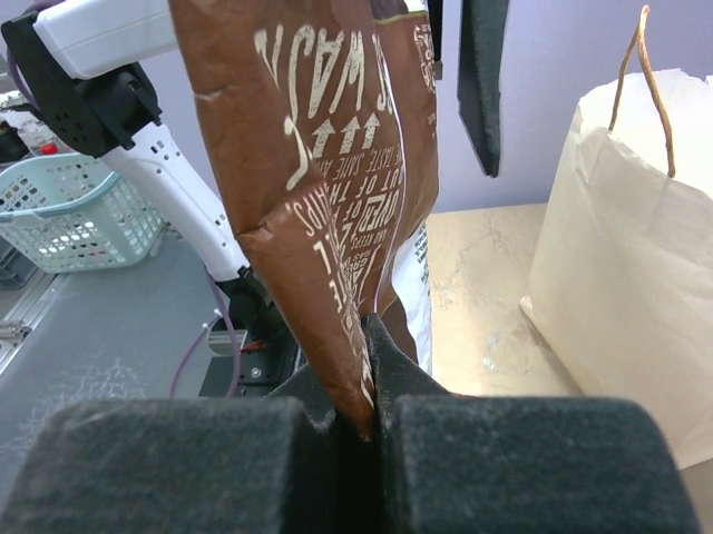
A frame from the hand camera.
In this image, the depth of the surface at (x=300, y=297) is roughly 0.071 m.
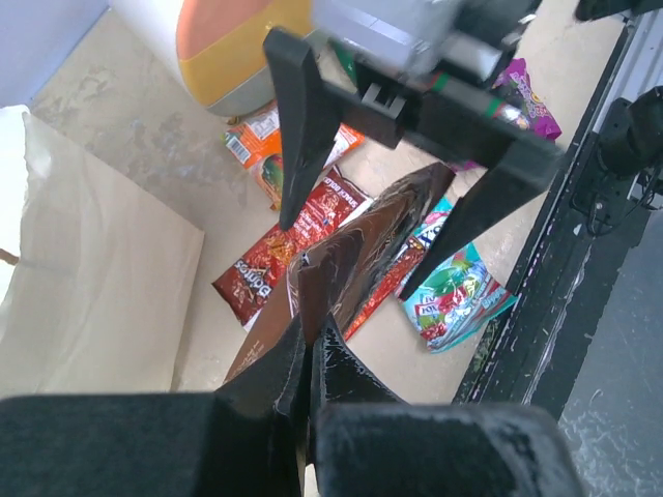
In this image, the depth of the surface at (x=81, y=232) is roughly 0.273 m.
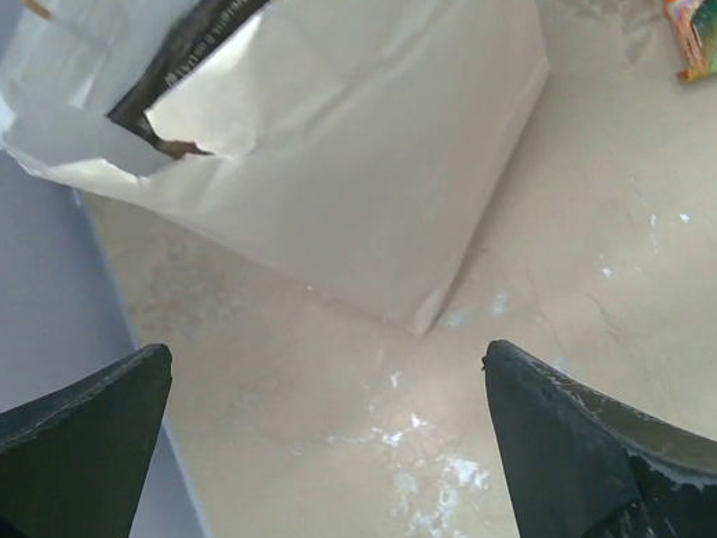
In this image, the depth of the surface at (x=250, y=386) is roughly 0.500 m.
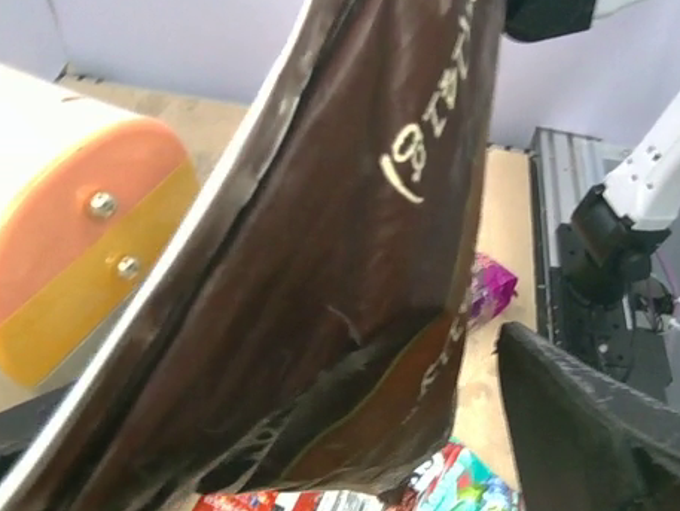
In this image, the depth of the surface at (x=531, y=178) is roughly 0.800 m.
